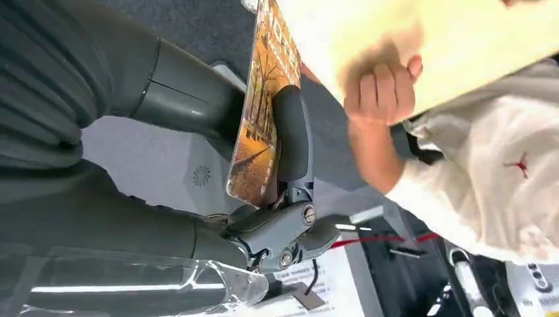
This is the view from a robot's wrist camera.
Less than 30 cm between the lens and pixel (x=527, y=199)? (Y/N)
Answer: N
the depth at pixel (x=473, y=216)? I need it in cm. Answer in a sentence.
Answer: I'd estimate 62.6 cm.
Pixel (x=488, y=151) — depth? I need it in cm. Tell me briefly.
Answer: About 63.3 cm from the camera.
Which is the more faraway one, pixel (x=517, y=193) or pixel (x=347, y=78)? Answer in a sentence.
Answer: Pixel (x=517, y=193) is deeper.
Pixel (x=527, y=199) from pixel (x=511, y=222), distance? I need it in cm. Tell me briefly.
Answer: About 5.6 cm.
